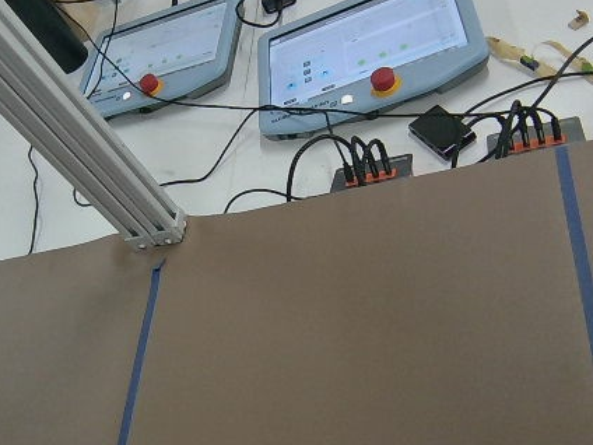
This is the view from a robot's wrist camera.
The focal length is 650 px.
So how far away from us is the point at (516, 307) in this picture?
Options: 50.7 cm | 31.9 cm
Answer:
50.7 cm
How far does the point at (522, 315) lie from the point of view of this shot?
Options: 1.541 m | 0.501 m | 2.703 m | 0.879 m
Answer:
0.501 m
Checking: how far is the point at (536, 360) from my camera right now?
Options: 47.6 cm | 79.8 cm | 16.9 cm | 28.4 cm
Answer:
47.6 cm
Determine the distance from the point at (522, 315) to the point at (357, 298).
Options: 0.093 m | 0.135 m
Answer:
0.135 m
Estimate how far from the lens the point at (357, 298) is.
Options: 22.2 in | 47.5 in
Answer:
22.2 in
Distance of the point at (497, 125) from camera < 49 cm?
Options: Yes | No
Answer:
No
